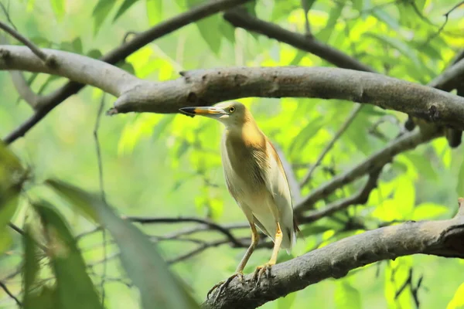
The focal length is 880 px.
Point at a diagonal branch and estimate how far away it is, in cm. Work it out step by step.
Pixel: (369, 165)
Edge pixels: (295, 208), (434, 128)
Size in pixels = √((434 - 295)² + (208 - 128)²) = 160 px
True size ≈ 30.7 cm
Distance from the camera = focal length × true size / size in pixels = 880 × 30.7 / 160 = 168.8 cm
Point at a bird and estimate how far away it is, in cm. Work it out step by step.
Pixel: (254, 181)
Edge pixels: (230, 103), (275, 262)
Size in pixels = √((275 - 230)² + (262 - 103)²) = 165 px
True size ≈ 26.3 cm
Distance from the camera = focal length × true size / size in pixels = 880 × 26.3 / 165 = 140.3 cm
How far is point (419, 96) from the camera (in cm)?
119.5
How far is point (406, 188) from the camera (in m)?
1.751
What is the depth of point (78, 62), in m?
1.367
